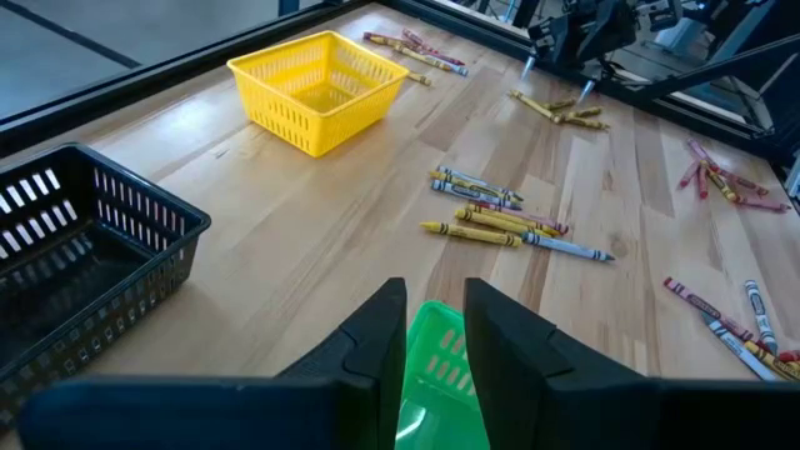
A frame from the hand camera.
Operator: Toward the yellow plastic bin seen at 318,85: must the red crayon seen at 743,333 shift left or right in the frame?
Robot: Left.
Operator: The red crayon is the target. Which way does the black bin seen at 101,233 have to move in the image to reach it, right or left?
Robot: Right.
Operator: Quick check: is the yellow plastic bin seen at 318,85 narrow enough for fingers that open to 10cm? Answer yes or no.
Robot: No.
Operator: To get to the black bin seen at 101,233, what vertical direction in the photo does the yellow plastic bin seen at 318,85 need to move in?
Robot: Down.
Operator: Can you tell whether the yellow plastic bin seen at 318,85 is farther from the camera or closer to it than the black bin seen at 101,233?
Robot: Farther.
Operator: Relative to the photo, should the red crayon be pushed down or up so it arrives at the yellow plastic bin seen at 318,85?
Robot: Up.
